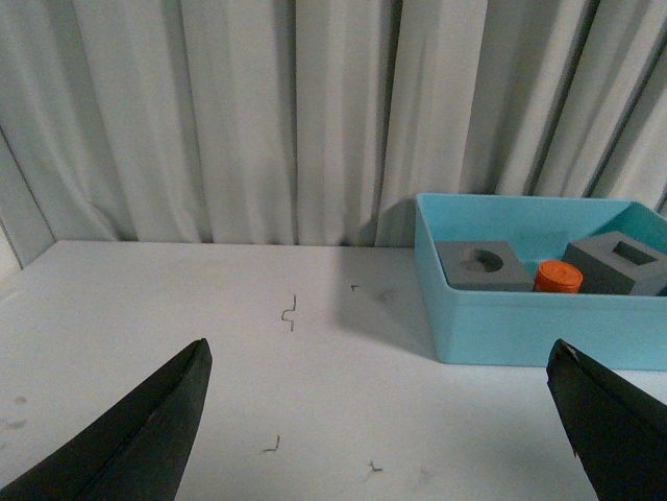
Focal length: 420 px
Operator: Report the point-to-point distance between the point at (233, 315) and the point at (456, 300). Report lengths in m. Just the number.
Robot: 0.269
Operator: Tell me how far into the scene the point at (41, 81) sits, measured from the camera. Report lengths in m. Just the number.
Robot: 0.515
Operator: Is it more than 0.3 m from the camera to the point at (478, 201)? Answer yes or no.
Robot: Yes.
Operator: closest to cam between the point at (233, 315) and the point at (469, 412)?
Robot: point at (469, 412)
